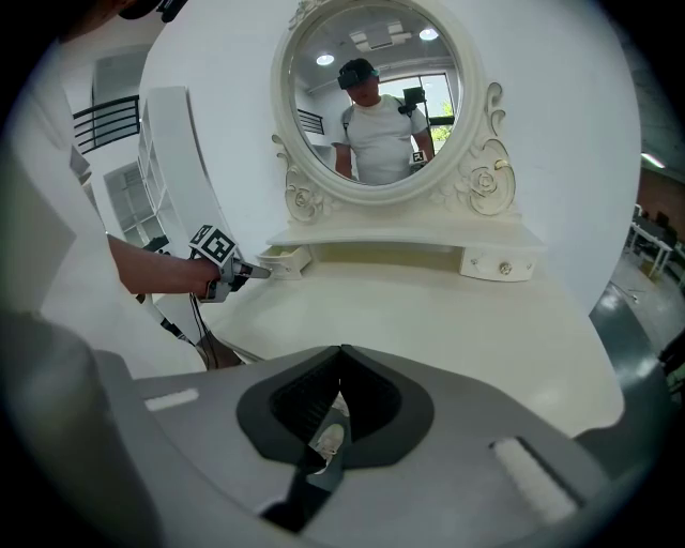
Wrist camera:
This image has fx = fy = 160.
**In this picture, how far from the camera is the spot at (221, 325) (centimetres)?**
Roughly 35.1 centimetres.

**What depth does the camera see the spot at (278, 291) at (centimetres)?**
Roughly 42.7 centimetres.

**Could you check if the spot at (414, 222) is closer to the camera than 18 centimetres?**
No.

